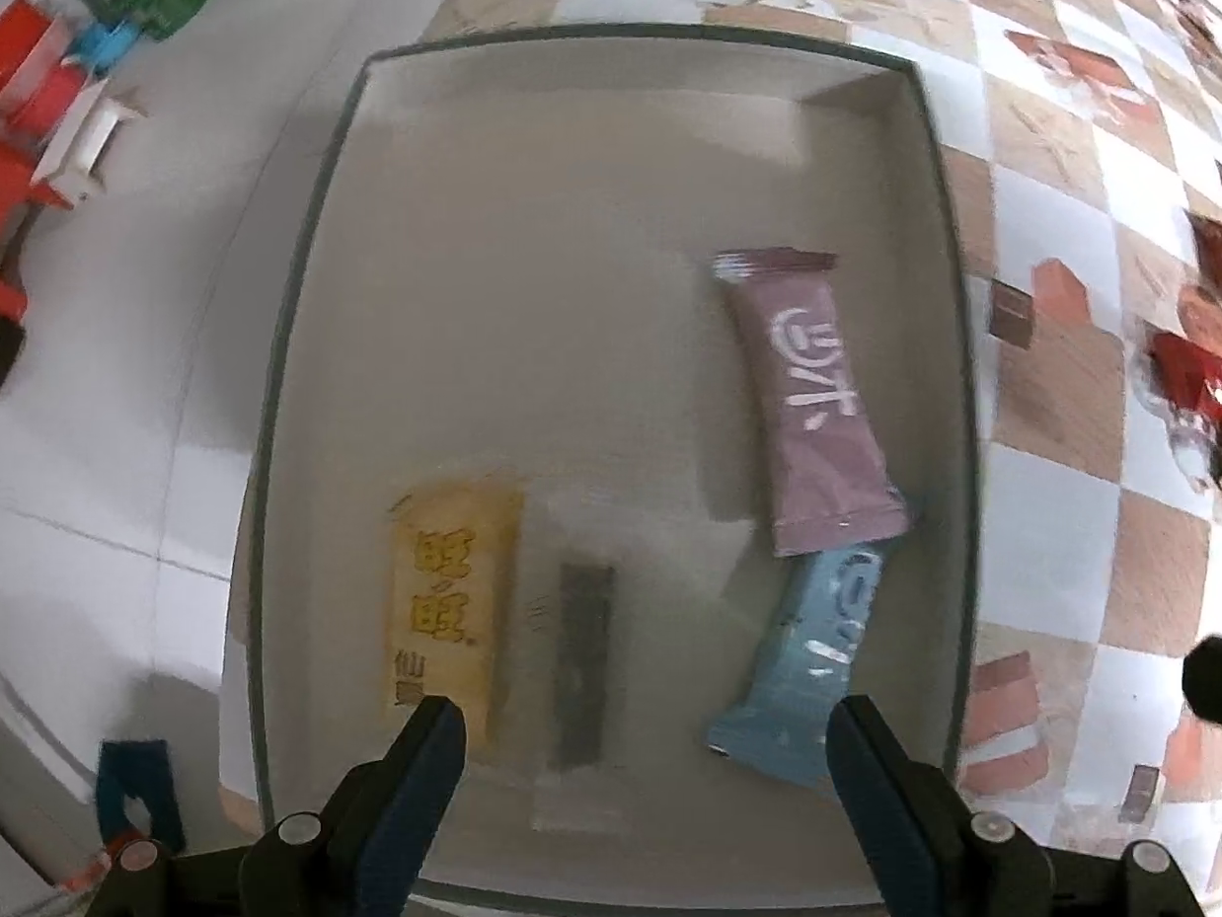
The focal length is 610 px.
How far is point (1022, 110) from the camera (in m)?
0.182
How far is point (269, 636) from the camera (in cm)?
16.1
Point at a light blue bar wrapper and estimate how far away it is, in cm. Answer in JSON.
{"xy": [808, 654], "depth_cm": 16.6}
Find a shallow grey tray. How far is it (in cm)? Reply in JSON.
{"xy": [940, 202], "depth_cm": 15.3}
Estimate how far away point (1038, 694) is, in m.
0.181
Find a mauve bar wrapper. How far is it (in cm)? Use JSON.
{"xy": [822, 398], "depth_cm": 16.4}
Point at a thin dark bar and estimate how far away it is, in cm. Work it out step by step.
Pixel: (584, 654)
Endpoints: (577, 767), (589, 558)
Span in the image = √((589 - 577)² + (767 - 558)²) = 209 px
Physical span ≈ 6.5 cm
Distance = focal length · physical span / span in the image = 610 · 6.5 / 209 = 19.0 cm
